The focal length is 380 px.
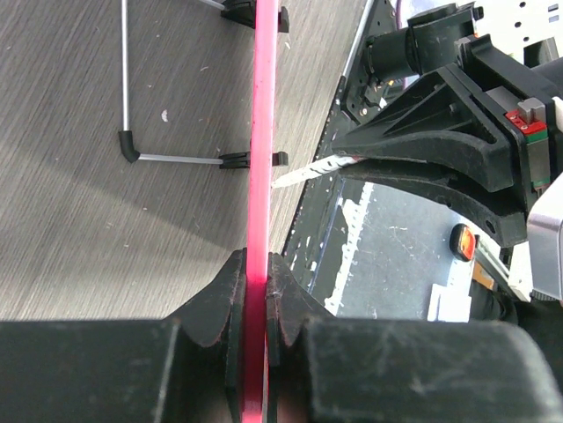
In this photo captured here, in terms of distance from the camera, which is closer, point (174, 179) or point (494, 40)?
point (174, 179)

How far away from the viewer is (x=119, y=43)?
11.65 inches

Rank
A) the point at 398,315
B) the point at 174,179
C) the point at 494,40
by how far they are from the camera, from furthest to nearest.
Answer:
the point at 398,315
the point at 494,40
the point at 174,179

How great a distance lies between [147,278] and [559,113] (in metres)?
0.30

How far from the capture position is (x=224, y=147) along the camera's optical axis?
37.6 centimetres

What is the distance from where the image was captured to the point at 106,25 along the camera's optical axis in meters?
0.29

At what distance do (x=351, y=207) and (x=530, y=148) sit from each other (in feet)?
1.23

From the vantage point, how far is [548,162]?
162 mm

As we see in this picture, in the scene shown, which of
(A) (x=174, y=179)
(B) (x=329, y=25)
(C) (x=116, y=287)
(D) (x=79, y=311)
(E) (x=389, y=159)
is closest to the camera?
(E) (x=389, y=159)

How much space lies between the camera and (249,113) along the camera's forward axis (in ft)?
1.30

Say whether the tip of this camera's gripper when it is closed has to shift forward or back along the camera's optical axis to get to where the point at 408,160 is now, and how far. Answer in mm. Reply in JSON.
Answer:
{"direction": "forward", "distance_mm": 80}

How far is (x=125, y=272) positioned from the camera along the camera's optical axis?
1.006 ft

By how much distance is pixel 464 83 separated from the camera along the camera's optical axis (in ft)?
0.67

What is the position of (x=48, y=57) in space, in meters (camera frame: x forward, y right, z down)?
(0.261, -0.166, -0.110)

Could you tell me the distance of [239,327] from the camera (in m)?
0.07

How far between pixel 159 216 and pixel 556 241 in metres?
0.28

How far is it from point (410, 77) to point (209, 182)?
1.077ft

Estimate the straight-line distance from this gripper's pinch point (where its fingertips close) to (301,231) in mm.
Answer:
313

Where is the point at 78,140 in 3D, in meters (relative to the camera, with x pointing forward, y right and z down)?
(0.277, -0.153, -0.053)

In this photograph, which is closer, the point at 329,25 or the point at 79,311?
the point at 79,311

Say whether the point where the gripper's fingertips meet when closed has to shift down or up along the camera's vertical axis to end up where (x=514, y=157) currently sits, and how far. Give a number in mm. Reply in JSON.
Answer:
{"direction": "up", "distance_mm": 41}

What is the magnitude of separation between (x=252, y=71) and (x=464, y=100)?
25.4cm

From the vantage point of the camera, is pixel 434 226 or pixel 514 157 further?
pixel 434 226

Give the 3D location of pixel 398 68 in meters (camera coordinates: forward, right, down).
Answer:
(0.510, 0.153, -0.189)

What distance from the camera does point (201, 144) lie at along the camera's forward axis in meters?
0.35

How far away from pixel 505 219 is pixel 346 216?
1.128ft

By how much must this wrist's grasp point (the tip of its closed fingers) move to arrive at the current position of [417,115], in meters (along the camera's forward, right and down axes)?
(0.077, 0.090, -0.074)
